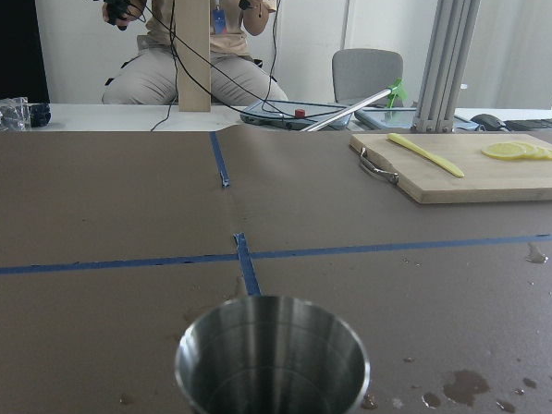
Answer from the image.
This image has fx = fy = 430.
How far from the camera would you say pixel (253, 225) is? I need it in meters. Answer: I'd estimate 0.420 m.
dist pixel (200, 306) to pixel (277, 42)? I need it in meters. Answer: They're about 2.470 m apart.
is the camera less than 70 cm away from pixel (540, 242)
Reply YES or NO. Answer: YES
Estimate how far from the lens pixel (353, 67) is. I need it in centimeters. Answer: It's 224.0 cm away.
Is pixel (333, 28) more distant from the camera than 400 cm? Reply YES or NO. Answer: NO
